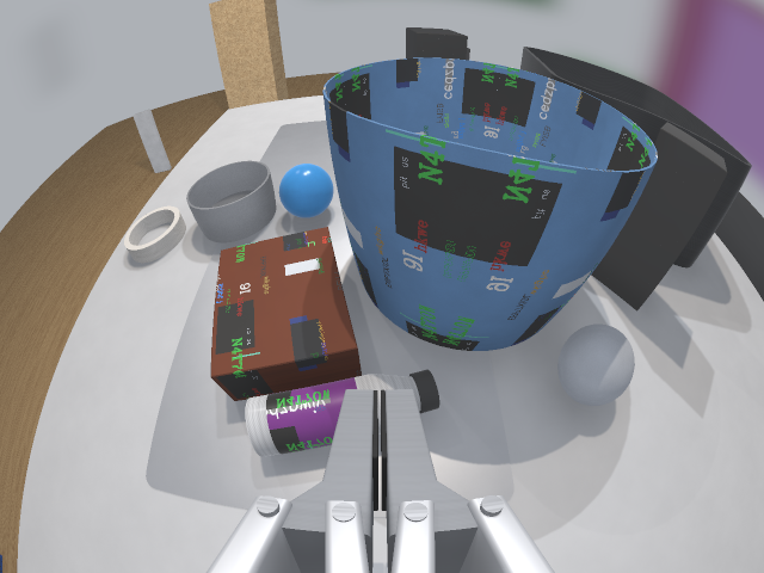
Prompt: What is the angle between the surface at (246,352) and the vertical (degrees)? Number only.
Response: 90

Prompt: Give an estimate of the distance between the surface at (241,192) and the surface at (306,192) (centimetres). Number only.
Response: 14.7

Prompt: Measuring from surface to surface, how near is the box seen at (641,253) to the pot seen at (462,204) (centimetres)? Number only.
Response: 3.0

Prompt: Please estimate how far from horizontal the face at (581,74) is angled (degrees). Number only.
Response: 90

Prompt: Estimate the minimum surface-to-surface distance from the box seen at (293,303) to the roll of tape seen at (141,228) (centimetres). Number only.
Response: 13.4

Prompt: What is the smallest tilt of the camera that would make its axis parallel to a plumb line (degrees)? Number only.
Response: 41

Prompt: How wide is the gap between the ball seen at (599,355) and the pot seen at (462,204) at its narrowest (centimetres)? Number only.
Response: 2.3

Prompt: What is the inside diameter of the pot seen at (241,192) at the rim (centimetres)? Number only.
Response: 10.7

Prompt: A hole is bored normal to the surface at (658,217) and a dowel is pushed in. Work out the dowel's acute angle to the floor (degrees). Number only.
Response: 0

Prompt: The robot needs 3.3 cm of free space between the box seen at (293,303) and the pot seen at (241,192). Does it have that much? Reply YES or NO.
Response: YES

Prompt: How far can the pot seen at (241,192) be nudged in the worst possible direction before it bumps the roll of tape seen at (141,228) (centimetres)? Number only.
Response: 2.6

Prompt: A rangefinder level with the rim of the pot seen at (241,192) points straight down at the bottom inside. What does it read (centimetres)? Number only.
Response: 4.6

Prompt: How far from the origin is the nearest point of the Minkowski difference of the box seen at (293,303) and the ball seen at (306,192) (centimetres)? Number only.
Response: 6.3

